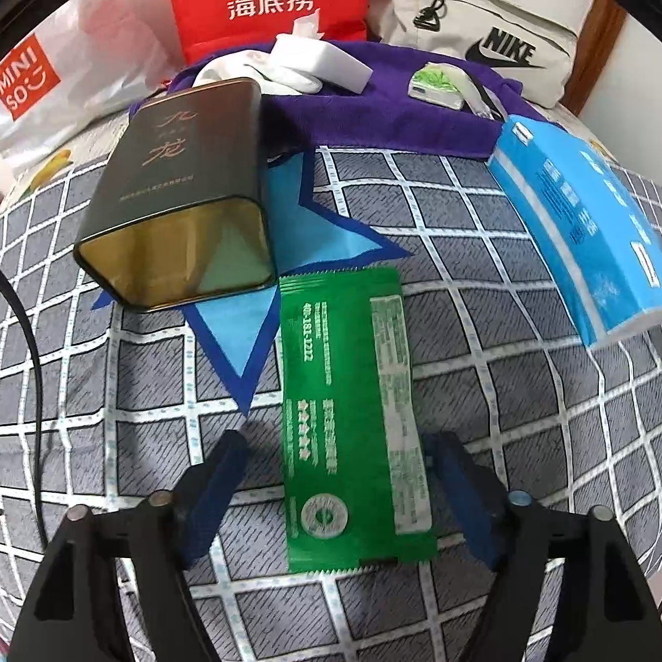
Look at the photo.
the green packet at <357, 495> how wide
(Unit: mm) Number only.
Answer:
52
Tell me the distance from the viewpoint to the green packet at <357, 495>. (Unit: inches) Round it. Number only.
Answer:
4
